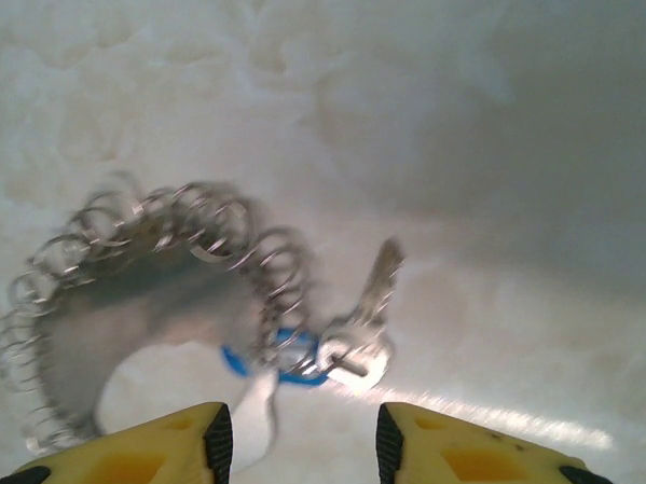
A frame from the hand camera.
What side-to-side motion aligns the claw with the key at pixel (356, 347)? Right by 19 millimetres.
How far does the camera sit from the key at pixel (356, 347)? Roughly 151 millimetres.
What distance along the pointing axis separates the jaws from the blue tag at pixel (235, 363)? Roughly 72 millimetres.
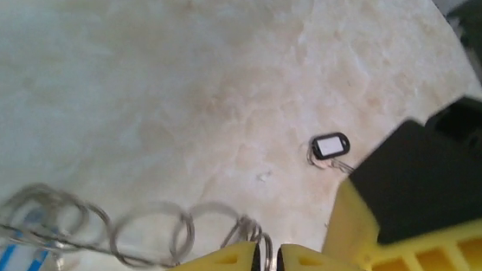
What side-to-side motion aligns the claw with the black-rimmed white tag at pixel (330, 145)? Right by 57 millimetres.
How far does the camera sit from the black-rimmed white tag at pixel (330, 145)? Roughly 313 millimetres.
